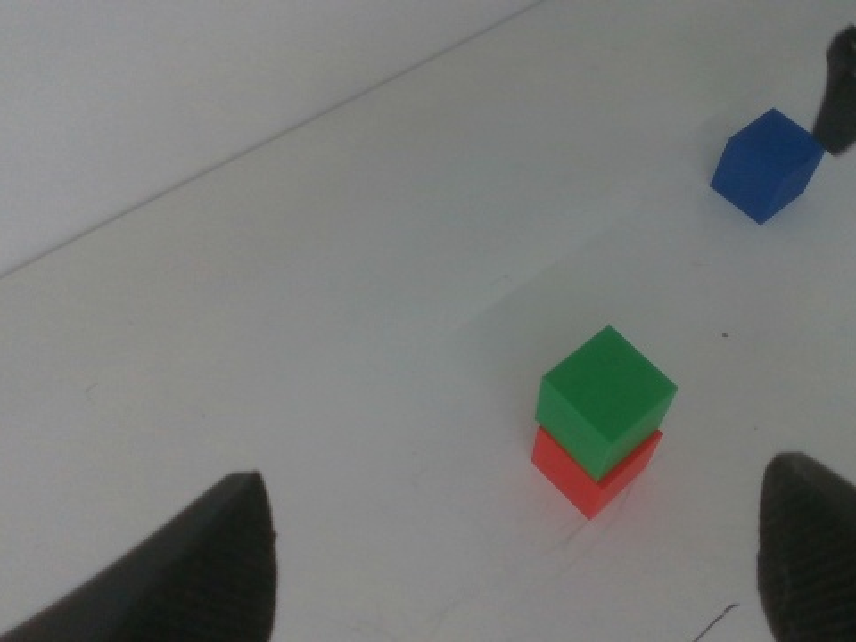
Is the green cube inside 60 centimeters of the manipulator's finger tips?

Yes

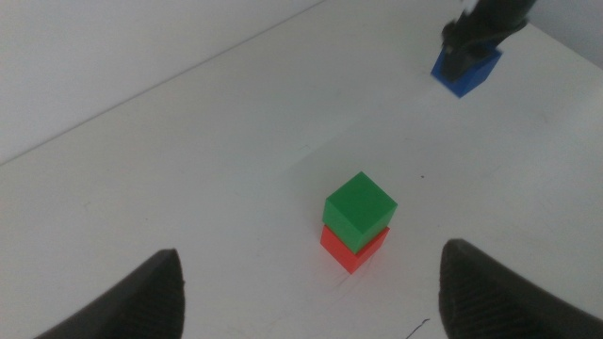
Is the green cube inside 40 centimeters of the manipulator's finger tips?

Yes

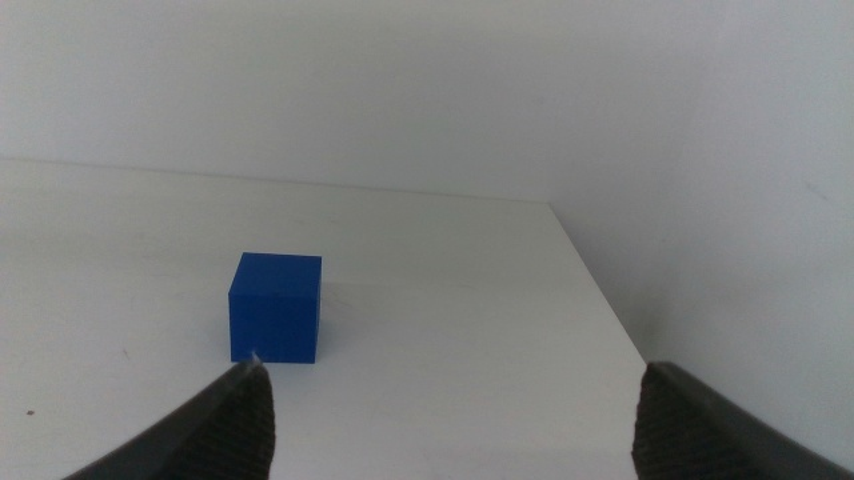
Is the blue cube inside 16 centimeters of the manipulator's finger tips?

No

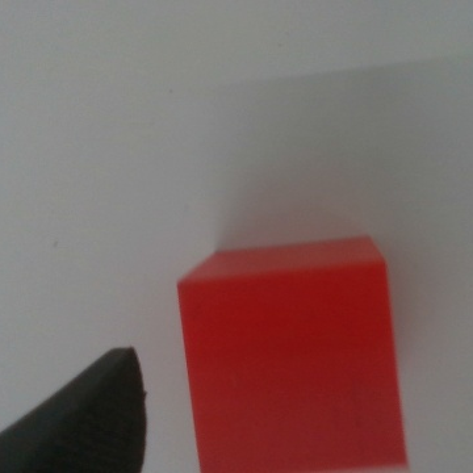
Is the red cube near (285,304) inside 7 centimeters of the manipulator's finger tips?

Yes

